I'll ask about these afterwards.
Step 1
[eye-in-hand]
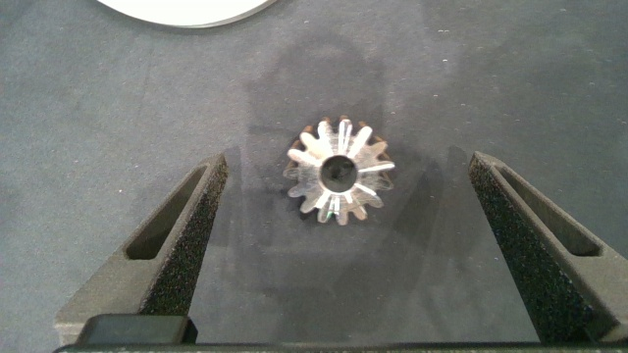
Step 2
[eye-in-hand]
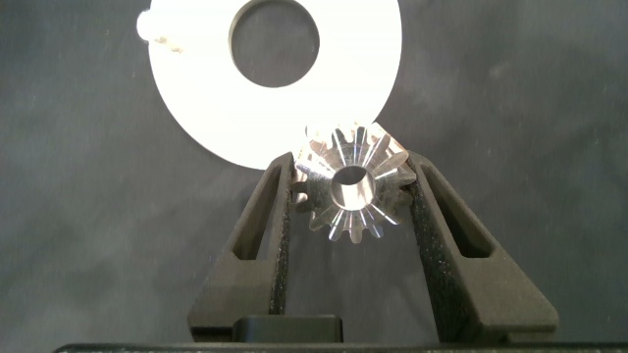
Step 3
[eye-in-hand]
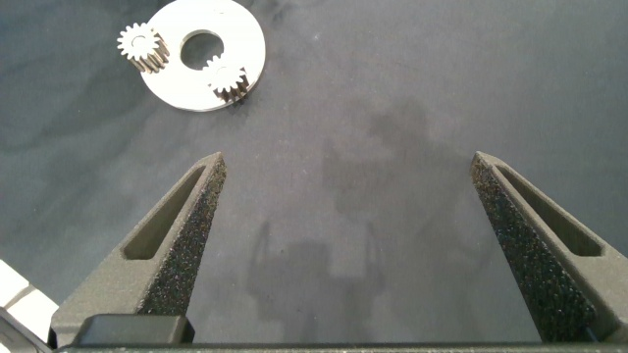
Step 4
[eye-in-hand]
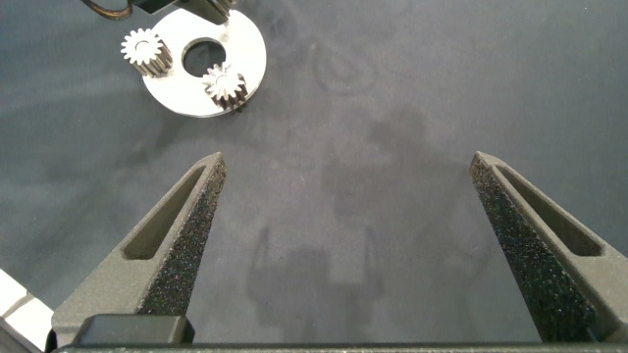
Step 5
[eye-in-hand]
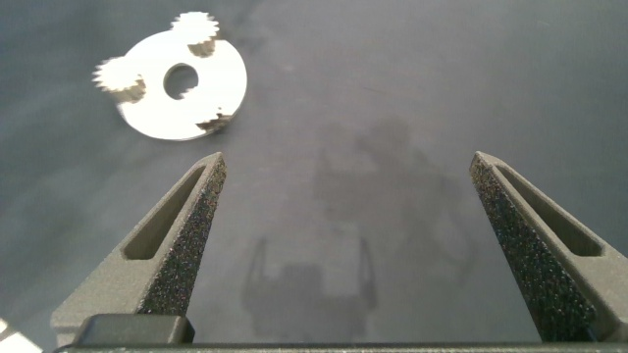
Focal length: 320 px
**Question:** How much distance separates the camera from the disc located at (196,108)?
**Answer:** Roughly 350 mm

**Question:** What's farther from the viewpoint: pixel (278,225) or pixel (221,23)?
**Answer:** Pixel (221,23)

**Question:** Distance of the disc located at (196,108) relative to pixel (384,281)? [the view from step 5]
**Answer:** Roughly 274 mm

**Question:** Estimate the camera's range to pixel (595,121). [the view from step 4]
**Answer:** Roughly 361 mm

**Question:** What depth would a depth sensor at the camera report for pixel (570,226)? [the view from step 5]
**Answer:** Roughly 86 mm

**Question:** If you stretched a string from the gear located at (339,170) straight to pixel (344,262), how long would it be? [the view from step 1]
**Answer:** Roughly 57 mm

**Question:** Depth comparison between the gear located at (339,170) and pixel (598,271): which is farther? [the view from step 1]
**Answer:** The gear located at (339,170)

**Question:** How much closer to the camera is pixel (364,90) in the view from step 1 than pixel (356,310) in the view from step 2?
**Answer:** 65 mm

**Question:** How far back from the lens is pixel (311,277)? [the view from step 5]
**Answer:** Roughly 323 mm

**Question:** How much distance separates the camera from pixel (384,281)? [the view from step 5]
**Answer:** Roughly 325 mm

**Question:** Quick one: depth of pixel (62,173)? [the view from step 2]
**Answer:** Roughly 197 mm

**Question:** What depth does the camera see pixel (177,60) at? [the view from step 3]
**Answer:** Roughly 345 mm

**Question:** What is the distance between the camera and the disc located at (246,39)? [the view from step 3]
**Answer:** Roughly 352 mm

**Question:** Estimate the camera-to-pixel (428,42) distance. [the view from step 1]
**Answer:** Roughly 135 mm

